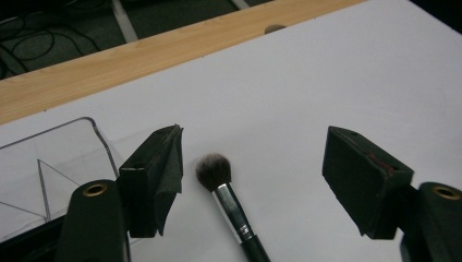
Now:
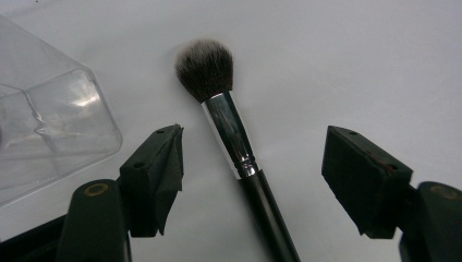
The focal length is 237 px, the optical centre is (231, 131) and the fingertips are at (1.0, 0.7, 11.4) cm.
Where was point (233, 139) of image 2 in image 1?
[234, 213]
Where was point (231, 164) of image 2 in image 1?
[234, 232]
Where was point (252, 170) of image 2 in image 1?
[249, 235]
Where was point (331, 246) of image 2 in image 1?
out of view
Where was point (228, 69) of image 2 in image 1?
[227, 169]
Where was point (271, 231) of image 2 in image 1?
out of view
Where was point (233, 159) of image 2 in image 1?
[236, 228]
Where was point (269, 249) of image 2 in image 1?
out of view
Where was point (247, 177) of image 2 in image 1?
[247, 240]
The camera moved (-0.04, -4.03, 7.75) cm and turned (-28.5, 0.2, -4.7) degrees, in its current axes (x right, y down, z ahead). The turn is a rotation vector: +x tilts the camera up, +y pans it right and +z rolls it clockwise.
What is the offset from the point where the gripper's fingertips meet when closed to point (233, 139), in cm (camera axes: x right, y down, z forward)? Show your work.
Match in image 1: (234, 213)
Lens distortion: small
Corrected for the turn = (234, 213) rotated by (28.5, -0.2, 4.7) degrees = (231, 92)
Disparity in y = 92 − 139 = -47 px
Pixels from centre = 92 − 131 = -39 px
Depth = (focal length × move down − pixels from centre × move ahead) ÷ disparity = (237 × (-4.03) − (-39) × 7.75) ÷ (-47) = (-955.11 − (-302.25)) ÷ (-47) = -652.86 ÷ (-47) = 13.9 cm
Right of the camera = (x − centre x) × depth ÷ focal length = (233 − 231) × 13.9 ÷ 237 = 0.1 cm
Down from the camera = (y − centre y) × depth ÷ focal length = (139 − 131) × 13.9 ÷ 237 = 0.5 cm
From the fingertips = (right, down, depth) − fingertips = (0.1, 0.5, 13.9) − (1.0, 0.7, 11.4) = (-0.9, -0.2, 2.5) cm
Between the fingers? no
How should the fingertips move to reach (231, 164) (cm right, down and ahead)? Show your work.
Match in image 1: (234, 232)
Lens distortion: small
Corrected for the turn = (234, 232) rotated by (28.5, -0.2, 4.7) degrees = (230, 109)
Disparity in y = 109 − 164 = -55 px
Pixels from centre = 109 − 131 = -22 px
Depth = (focal length × move down − pixels from centre × move ahead) ÷ disparity = (237 × (-4.03) − (-22) × 7.75) ÷ (-55) = (-955.11 − (-170.5)) ÷ (-55) = -784.61 ÷ (-55) = 14.3 cm
Right of the camera = (x − centre x) × depth ÷ focal length = (231 − 231) × 14.3 ÷ 237 = 0.0 cm
Down from the camera = (y − centre y) × depth ÷ focal length = (164 − 131) × 14.3 ÷ 237 = 2.0 cm
From the fingertips = (right, down, depth) − fingertips = (0.0, 2.0, 14.3) − (1.0, 0.7, 11.4) = (-1.0, 1.3, 2.9) cm
Between the fingers? no
